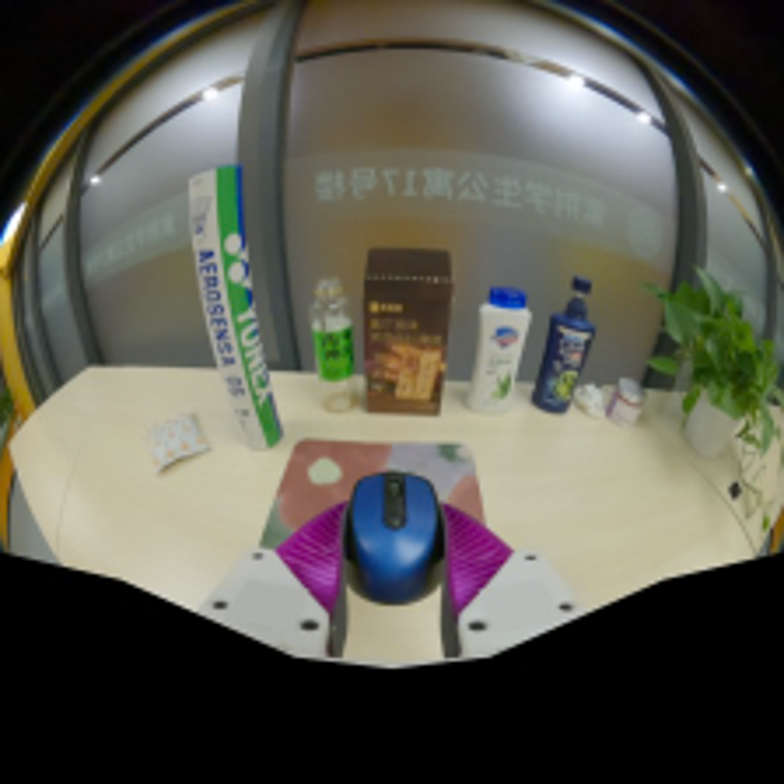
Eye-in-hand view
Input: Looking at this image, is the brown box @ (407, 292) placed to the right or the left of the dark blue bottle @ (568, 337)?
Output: left
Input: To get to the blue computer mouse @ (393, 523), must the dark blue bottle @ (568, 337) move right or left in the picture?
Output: left
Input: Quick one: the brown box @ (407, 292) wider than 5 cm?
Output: yes
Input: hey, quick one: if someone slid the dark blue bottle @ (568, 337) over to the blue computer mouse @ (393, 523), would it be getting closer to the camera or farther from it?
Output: closer
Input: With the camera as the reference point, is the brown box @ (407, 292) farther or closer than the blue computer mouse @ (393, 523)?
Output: farther
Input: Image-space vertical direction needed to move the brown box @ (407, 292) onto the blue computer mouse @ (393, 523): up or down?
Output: down
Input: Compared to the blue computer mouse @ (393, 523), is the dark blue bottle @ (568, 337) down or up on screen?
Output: up
